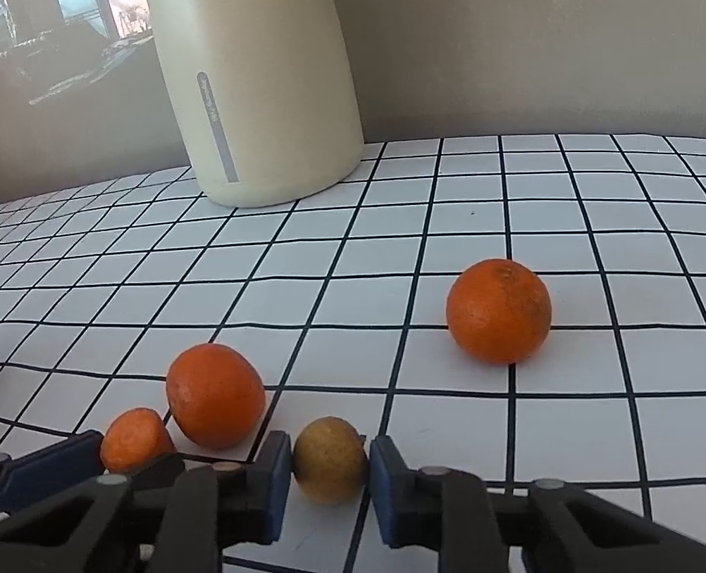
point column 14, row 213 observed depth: 50.9 cm.
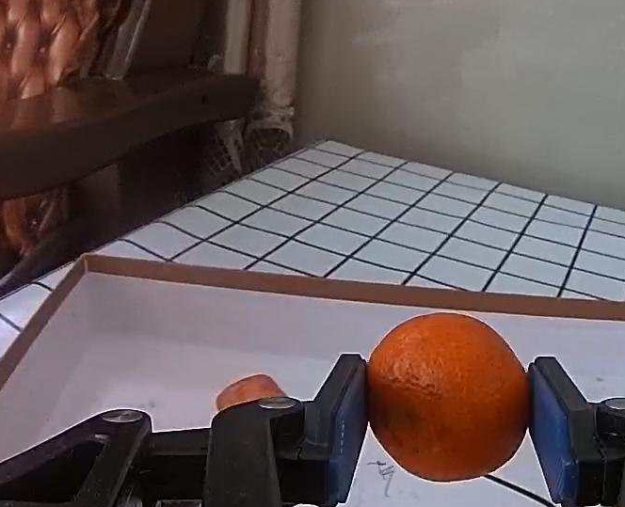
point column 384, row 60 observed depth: 70.3 cm.
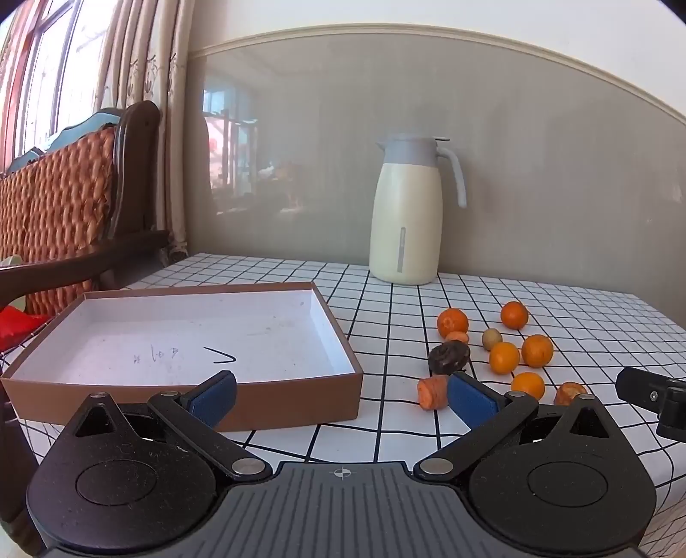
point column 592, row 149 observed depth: 51.8 cm.
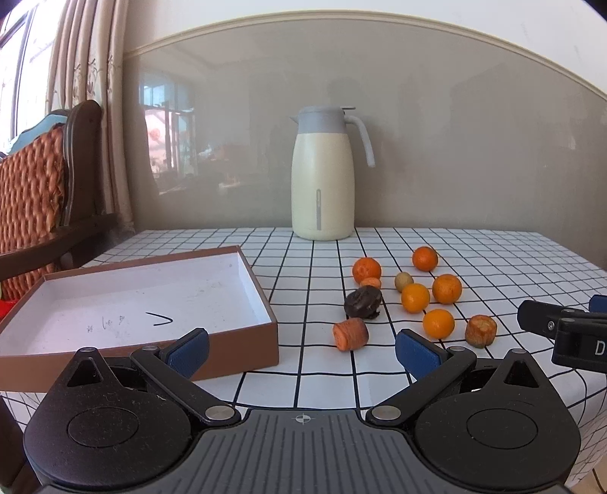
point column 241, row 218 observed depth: 70.1 cm.
